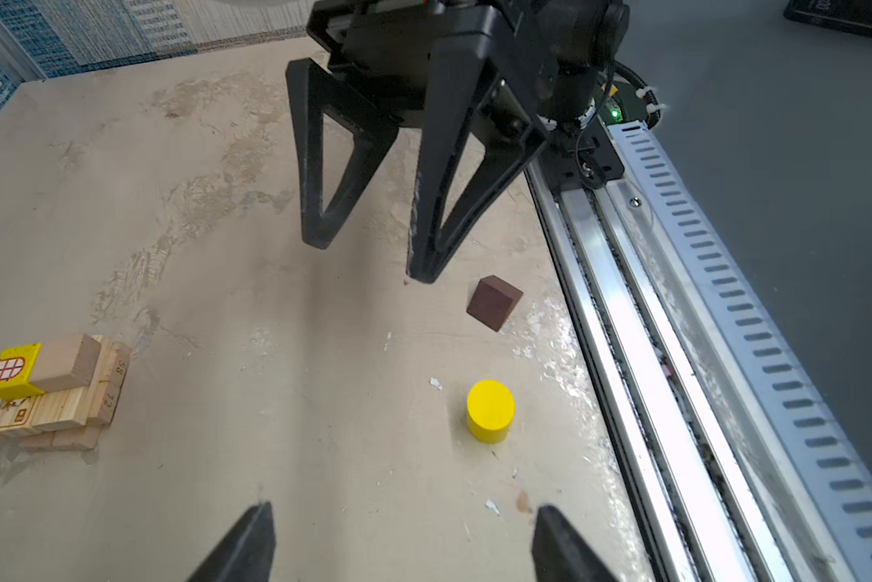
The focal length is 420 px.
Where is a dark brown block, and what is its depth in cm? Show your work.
Pixel: (496, 298)
Endpoints: (480, 320), (505, 281)
Size in pixels = √((505 - 480)² + (320 - 281)²) = 46 px
Actual size ≈ 3.5 cm
Distance from the camera = focal length · actual size / size in pixels = 420 · 3.5 / 46 = 32.0 cm
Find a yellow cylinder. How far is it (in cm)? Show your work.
Pixel: (492, 403)
Endpoints: (467, 411), (514, 411)
Size in pixels = 514 - 467 = 47 px
Actual size ≈ 3.0 cm
Distance from the camera = focal length · actual size / size in pixels = 420 · 3.0 / 47 = 26.8 cm
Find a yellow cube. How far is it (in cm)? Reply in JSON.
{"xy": [9, 385], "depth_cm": 28.5}
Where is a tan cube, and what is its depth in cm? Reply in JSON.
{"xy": [64, 369], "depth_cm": 28.7}
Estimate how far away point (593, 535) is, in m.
0.250
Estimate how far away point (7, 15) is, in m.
0.639
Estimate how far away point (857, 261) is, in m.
0.322
